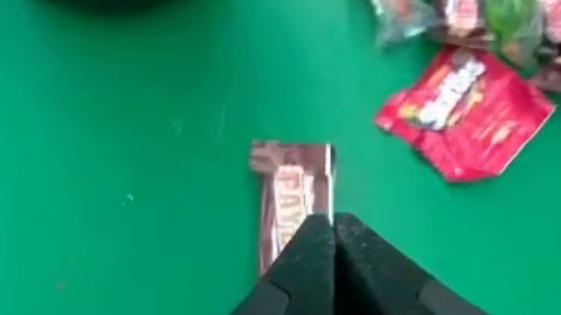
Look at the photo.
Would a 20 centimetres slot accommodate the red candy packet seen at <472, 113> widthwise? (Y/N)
Y
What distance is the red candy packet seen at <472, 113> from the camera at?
Somewhere near 27.5 centimetres.
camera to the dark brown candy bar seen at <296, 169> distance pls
Depth: 26.3 centimetres.
